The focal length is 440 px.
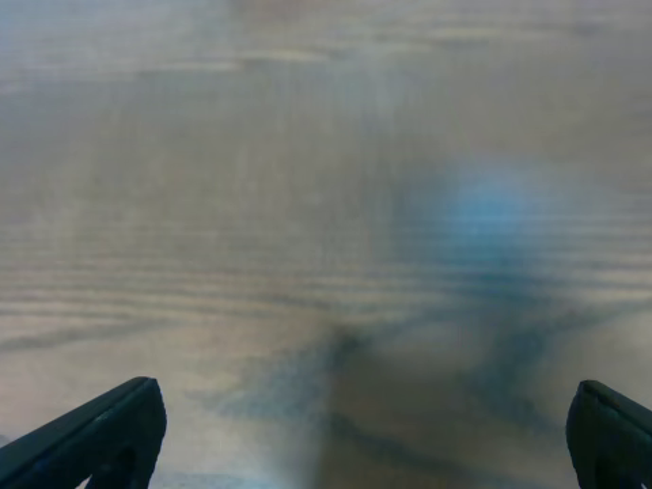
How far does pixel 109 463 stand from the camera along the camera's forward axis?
0.08 m

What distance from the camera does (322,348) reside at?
206 mm

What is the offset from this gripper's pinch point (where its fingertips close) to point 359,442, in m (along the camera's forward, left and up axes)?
(0.089, -0.007, -0.049)

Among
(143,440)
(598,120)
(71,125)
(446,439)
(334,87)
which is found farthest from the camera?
(71,125)

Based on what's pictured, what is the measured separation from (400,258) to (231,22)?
0.23 metres

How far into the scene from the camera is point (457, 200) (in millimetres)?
230

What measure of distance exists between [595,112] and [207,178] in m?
0.23

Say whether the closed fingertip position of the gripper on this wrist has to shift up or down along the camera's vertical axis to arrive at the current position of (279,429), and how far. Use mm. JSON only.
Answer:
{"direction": "down", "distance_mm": 46}

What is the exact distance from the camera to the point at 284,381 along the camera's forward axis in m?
0.20

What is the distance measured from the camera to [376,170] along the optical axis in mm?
248

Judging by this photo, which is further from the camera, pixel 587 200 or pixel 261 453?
pixel 587 200

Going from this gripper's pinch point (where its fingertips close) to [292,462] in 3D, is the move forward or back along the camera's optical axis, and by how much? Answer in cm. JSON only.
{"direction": "forward", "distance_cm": 9.0}

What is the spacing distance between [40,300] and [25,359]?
0.03 metres

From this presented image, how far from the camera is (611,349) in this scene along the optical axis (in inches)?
7.16

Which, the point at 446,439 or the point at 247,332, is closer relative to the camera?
the point at 446,439

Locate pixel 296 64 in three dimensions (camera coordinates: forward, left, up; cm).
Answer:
(30.0, 1.9, 12.2)

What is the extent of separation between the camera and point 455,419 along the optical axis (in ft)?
0.59

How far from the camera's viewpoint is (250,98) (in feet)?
0.96

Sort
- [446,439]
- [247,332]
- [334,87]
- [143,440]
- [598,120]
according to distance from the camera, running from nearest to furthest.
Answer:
[143,440]
[446,439]
[247,332]
[598,120]
[334,87]

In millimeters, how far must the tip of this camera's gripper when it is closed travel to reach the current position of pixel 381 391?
103

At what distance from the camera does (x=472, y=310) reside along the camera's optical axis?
0.660 ft

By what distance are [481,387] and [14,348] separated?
9.05 inches

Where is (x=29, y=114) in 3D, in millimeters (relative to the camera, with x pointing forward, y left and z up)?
(320, 204, 90)

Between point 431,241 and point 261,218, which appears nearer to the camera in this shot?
point 431,241

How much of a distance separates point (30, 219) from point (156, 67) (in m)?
0.13

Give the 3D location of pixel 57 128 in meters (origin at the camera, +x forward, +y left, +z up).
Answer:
(0.309, 0.179, 0.078)

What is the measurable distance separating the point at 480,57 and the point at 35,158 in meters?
0.29
